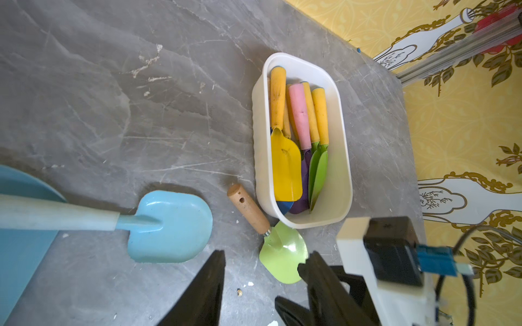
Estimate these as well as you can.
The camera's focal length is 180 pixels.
Weighing the shovel near column 283, row 253 against the white storage box near column 334, row 201, the one closer to the hand is the shovel.
